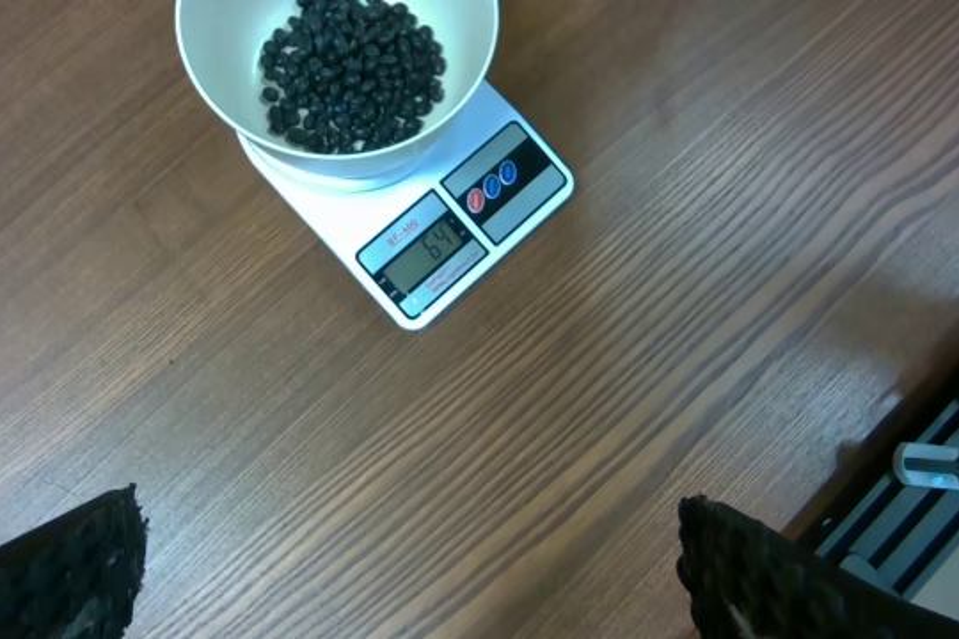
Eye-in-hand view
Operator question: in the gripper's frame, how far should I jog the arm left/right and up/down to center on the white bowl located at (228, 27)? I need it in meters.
left 0.11, then up 0.08
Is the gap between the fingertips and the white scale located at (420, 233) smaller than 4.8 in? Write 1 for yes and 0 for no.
0
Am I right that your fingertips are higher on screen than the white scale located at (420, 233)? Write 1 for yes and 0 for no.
0
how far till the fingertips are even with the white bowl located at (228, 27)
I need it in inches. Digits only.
12
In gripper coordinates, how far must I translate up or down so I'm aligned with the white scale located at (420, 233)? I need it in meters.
down 0.04
